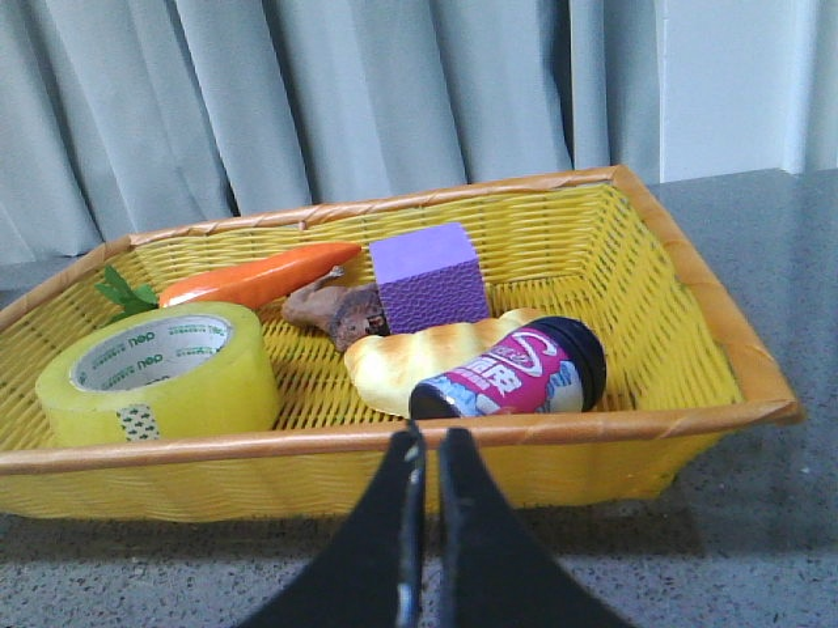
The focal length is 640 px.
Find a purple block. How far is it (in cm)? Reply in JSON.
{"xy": [428, 278], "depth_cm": 35.7}
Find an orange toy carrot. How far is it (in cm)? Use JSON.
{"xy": [252, 284], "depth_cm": 44.5}
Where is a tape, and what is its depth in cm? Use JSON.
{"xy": [152, 363], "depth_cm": 37.9}
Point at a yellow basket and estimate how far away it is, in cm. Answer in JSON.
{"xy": [583, 245], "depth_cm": 44.1}
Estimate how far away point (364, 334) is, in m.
0.379
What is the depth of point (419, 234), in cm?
40.1
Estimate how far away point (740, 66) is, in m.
0.581
